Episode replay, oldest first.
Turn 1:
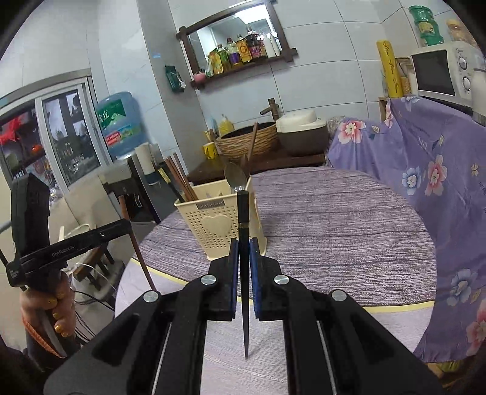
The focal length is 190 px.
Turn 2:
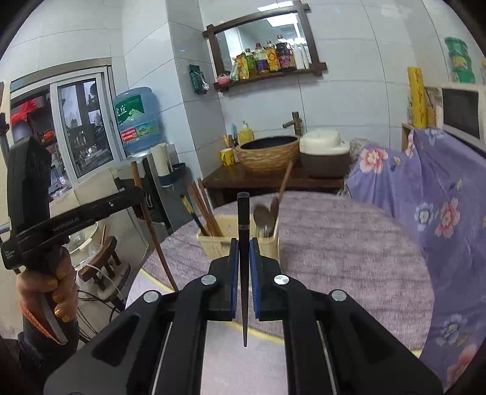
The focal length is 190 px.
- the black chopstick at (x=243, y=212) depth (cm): 10.6
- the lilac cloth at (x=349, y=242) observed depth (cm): 41.6
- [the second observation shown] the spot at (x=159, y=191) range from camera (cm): 100.6
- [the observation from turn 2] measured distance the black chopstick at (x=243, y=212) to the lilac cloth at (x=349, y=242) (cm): 42.6
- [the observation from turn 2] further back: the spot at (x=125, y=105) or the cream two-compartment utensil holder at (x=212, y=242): spot at (x=125, y=105)
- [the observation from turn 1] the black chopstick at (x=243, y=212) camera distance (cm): 10.6
